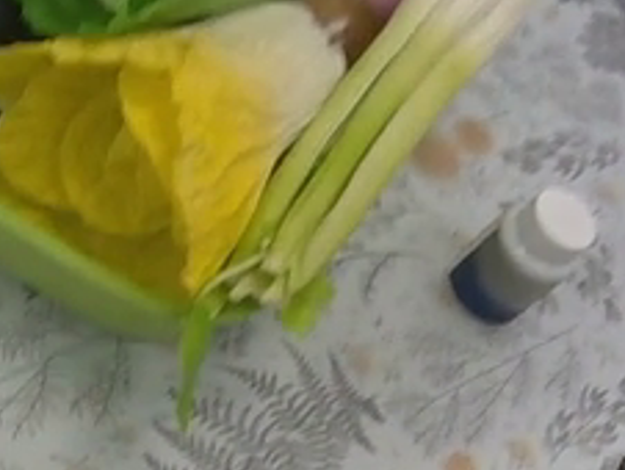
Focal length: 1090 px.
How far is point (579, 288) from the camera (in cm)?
68.4
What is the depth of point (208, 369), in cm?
55.3
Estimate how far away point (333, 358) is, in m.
0.587
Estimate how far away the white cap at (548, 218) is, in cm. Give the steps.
Actual span ≈ 3.9 cm
Edge pixels: (533, 197), (577, 258)
Apparent span = √((577 − 533)² + (258 − 197)²) = 75 px
Distance from the camera = focal length × actual span ÷ apparent span = 1090 × 3.9 ÷ 75 = 56.7 cm
